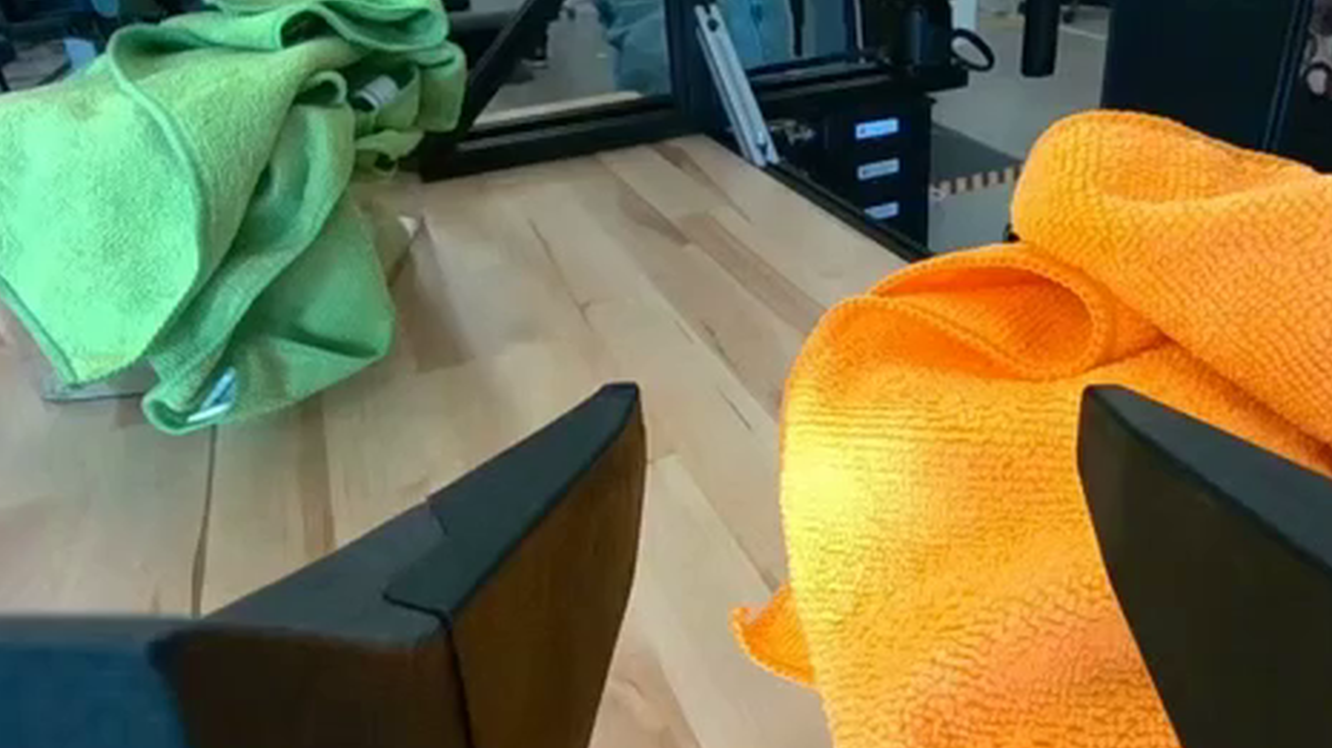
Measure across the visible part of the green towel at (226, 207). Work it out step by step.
Physical size ≈ 22.3 cm
Edge pixels: (6, 301), (460, 108)
Size in pixels = √((460 − 6)² + (301 − 108)²) = 493 px
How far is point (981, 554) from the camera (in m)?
0.159
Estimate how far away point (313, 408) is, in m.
0.429
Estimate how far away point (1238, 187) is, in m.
0.174
